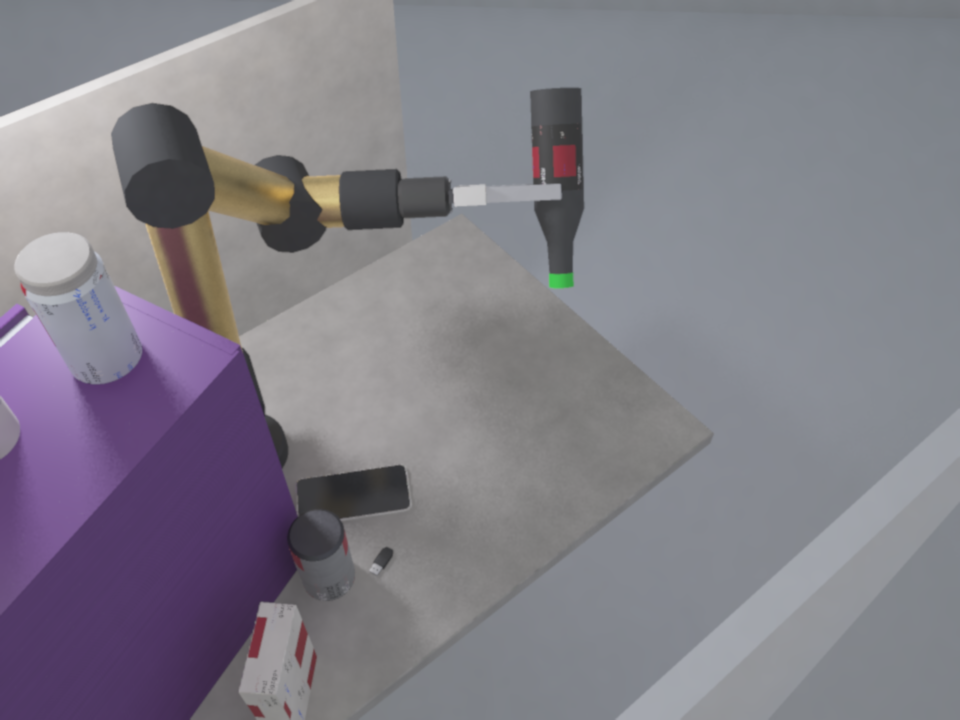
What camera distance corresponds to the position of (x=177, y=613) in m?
0.898

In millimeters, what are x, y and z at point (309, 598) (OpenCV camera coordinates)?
(-211, 296, 1109)

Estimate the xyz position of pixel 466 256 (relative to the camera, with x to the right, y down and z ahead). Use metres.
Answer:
(-0.022, -0.170, 1.468)

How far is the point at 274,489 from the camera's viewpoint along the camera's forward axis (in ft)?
3.231

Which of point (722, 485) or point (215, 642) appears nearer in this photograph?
point (215, 642)

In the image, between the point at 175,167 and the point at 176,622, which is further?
the point at 176,622

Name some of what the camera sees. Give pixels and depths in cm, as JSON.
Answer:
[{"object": "USB stick", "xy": [381, 560], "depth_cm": 113.1}, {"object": "bottle", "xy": [561, 169], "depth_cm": 103.4}]

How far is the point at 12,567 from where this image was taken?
26.89 inches

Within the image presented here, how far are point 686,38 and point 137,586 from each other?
9.227 ft

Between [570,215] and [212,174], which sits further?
[570,215]

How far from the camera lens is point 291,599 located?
43.61 inches

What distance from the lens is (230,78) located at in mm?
1278

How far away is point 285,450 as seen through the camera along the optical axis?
3.983 feet

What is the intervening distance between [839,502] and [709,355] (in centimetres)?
46.9

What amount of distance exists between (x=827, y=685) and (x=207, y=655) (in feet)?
4.152

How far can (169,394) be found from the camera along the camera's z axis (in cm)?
78.2

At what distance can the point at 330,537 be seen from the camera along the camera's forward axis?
3.364 feet

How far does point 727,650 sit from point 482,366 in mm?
885
